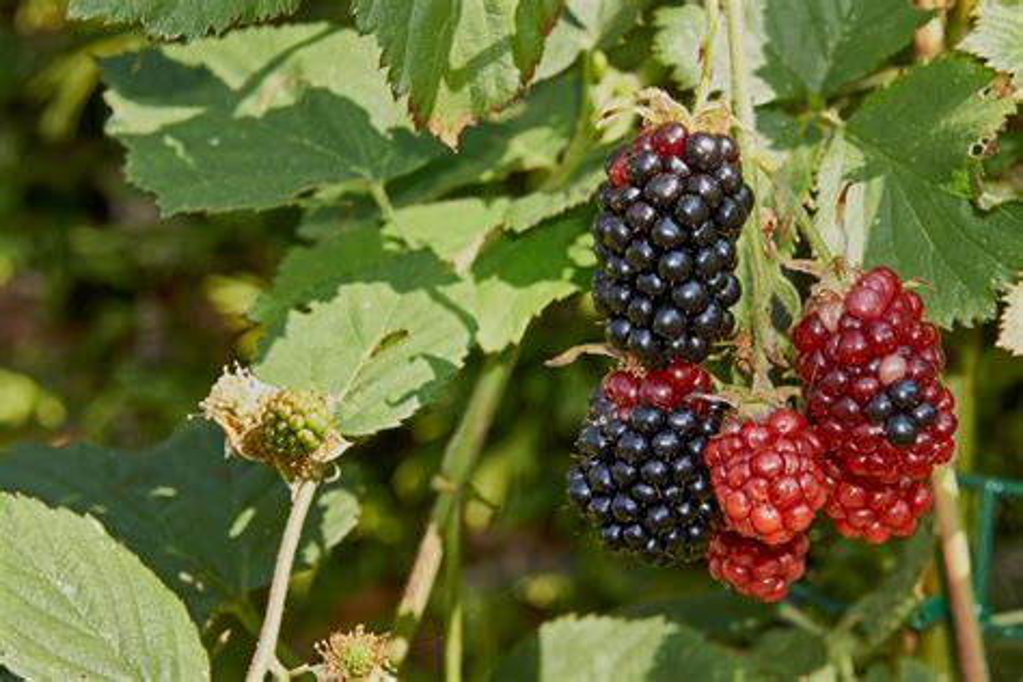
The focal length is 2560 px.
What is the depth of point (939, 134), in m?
0.33
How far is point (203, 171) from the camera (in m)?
0.37
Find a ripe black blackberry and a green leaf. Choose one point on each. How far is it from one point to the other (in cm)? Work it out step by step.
Ripe black blackberry: at (670, 244), depth ≈ 28.4 cm
Green leaf: at (260, 119), depth ≈ 38.0 cm
Offset in the image plane ≈ 5.9 cm
Depth offset = 38.0 - 28.4 = 9.6 cm
Straight-line distance = √(offset in the image plane² + depth offset²) = √(5.9² + 9.6²) = 11.3 cm
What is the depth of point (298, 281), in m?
0.37
